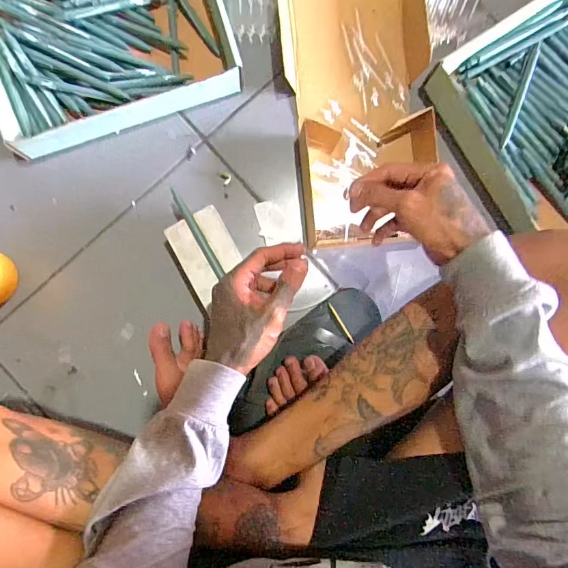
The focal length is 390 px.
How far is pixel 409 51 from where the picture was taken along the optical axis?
1.773 ft

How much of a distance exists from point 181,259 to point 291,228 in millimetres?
148

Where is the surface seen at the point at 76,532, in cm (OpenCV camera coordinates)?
(-17.1, 20.5, 29.8)

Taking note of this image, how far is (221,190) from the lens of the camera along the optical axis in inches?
20.55

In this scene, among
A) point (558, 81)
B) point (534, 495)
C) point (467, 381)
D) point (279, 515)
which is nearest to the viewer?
point (534, 495)

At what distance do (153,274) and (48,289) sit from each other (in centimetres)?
14.1

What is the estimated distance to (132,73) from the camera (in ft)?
1.651

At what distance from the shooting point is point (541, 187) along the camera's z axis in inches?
20.43

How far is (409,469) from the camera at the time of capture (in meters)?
0.409

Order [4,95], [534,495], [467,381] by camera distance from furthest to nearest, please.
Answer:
[4,95] → [467,381] → [534,495]

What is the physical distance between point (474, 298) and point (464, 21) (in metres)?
0.434

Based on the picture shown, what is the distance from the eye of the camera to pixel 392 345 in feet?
1.329

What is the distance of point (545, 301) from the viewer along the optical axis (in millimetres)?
320

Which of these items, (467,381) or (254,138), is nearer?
(467,381)

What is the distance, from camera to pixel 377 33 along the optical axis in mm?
544

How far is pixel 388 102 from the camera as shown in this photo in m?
0.543

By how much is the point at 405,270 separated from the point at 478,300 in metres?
0.202

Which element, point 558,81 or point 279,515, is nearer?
point 279,515

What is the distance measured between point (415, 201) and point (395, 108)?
0.256m

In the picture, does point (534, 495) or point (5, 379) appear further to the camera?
point (5, 379)

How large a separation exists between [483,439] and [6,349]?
1.845 feet

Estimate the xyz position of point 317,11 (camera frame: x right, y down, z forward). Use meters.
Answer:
(0.043, -0.356, 0.541)

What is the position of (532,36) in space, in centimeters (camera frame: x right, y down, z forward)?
(31.1, -31.0, 53.4)
